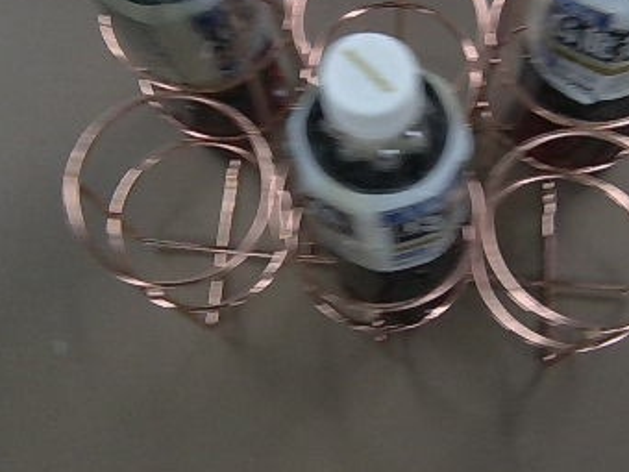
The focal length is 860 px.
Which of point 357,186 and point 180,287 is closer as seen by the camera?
point 357,186

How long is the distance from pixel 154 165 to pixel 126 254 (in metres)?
0.053

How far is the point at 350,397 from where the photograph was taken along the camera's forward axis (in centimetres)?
45.2

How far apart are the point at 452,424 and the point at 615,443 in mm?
82

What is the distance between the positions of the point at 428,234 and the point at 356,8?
0.745 feet

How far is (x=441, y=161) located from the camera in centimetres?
29.7

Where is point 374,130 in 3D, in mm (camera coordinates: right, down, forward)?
(19, -34, 275)

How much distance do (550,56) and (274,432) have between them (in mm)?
233

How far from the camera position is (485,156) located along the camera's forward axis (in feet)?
1.560

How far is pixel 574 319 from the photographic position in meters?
0.448

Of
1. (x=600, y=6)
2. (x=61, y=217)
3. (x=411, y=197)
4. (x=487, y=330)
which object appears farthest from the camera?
(x=61, y=217)

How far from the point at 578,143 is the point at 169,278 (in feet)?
0.758

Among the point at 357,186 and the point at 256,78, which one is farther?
the point at 256,78

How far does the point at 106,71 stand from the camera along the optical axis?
1.684 ft

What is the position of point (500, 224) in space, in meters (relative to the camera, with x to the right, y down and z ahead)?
(0.102, -0.006, 0.466)

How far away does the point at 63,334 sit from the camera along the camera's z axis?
0.477 metres

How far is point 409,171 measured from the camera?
0.296 m

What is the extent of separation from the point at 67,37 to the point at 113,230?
126mm

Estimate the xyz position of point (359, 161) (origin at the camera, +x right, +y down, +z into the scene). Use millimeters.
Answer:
(15, -25, 291)

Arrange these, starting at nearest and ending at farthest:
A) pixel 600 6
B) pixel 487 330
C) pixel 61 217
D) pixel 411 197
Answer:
1. pixel 411 197
2. pixel 600 6
3. pixel 487 330
4. pixel 61 217

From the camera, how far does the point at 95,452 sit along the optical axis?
1.509 feet

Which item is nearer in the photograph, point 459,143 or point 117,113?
point 459,143

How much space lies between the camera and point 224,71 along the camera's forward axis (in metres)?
0.394
